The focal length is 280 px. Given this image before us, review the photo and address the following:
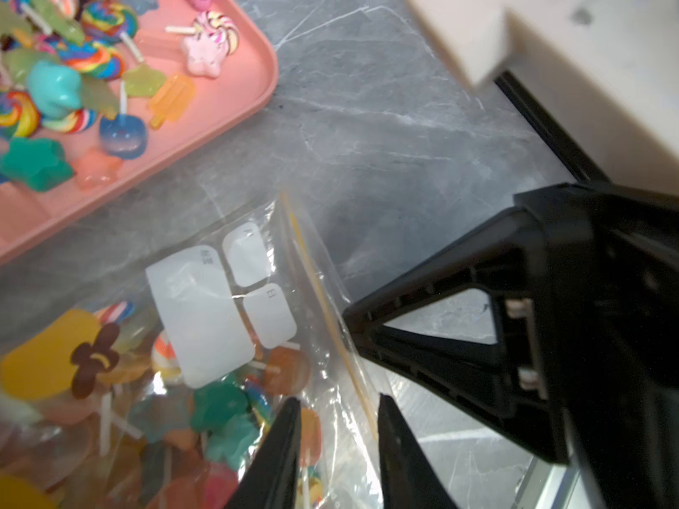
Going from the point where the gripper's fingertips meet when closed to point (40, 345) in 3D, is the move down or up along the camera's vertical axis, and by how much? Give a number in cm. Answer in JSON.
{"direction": "up", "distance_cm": 2.0}

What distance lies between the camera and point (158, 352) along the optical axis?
11.4 cm

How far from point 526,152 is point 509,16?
216mm

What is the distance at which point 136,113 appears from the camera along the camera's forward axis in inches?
5.99

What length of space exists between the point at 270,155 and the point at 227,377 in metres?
0.117

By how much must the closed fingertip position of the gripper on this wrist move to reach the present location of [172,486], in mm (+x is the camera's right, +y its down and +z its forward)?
(-60, 28, 7)

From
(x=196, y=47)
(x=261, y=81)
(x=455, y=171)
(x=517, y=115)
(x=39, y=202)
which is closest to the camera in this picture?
(x=39, y=202)

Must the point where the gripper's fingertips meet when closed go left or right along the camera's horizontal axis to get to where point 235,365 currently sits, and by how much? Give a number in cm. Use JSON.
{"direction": "left", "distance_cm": 4.5}

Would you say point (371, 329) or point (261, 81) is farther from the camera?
point (261, 81)

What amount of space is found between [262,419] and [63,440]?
6.5 centimetres

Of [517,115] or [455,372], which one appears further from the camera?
[517,115]

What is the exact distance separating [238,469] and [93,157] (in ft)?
0.489

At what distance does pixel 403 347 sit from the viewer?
0.386 feet

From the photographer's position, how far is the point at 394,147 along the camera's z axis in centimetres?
20.2

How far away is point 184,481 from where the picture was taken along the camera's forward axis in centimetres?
10.4

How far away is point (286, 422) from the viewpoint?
0.265ft

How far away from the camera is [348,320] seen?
13.1 centimetres

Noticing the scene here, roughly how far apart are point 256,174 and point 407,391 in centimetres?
14.6

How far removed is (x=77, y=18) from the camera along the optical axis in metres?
0.148

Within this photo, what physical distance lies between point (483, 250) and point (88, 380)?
138 mm

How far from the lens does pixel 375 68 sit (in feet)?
0.709

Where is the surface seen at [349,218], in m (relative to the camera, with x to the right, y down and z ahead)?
(0.006, -0.021, 0.178)

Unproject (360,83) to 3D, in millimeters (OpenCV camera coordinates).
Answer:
(15, -118, 208)

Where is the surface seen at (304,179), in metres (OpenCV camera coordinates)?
(-0.022, -0.043, 0.176)

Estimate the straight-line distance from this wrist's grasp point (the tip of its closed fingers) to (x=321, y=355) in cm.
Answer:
5.9

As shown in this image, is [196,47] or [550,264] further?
[196,47]

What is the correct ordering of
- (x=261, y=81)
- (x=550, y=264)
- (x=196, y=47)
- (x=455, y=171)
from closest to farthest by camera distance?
(x=550, y=264) < (x=196, y=47) < (x=261, y=81) < (x=455, y=171)
